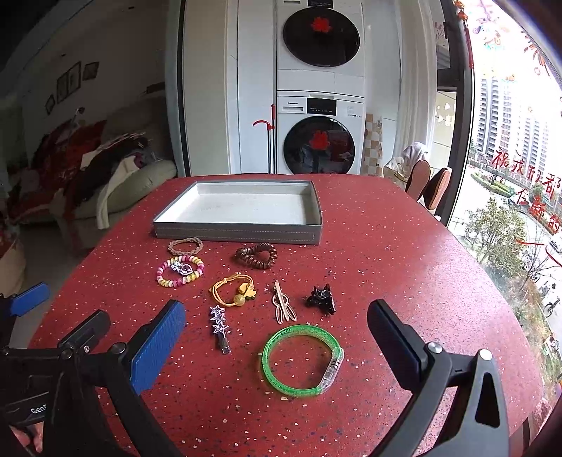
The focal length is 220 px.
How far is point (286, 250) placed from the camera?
329mm

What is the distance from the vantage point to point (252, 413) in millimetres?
138

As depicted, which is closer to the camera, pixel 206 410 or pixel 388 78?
pixel 206 410

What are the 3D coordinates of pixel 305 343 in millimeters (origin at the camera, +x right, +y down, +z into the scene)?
(31, 104, 199)

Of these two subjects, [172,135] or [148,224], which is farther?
[172,135]

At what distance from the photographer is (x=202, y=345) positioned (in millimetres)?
194

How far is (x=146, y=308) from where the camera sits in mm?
227

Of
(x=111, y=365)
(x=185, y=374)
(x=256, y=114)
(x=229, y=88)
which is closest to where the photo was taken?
(x=111, y=365)

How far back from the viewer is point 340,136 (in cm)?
129.4

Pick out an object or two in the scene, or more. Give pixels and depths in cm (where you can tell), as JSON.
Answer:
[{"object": "brown coil tie", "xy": [256, 256]}, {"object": "star clip", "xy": [220, 328], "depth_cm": 20.2}, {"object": "gold clip", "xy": [283, 306], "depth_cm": 23.8}, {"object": "green bangle", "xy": [302, 360]}, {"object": "grey tray", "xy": [239, 233], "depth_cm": 33.6}, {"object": "yellow tie", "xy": [234, 284]}]

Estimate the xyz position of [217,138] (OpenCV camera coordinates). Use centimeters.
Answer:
(-32.9, -57.7, 110.1)

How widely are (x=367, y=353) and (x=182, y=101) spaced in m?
1.366

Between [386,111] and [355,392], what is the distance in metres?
1.768

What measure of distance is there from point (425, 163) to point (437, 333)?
949 mm

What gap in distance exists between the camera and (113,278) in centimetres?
26.9

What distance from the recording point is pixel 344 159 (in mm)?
1379

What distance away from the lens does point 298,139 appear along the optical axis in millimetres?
1331

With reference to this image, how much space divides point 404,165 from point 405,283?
3.395 feet
